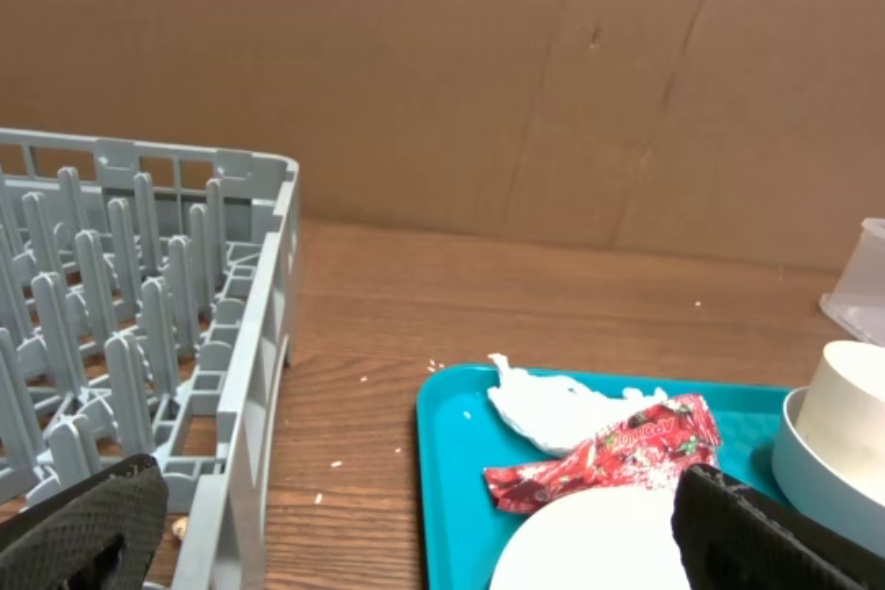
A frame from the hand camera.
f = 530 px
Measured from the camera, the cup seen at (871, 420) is twenty-nine centimetres away.
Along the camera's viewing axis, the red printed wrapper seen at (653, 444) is thirty-one centimetres out.
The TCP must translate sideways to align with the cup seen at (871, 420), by twenty-four centimetres to the right.
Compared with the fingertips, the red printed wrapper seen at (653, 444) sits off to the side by thirteen centimetres to the right.
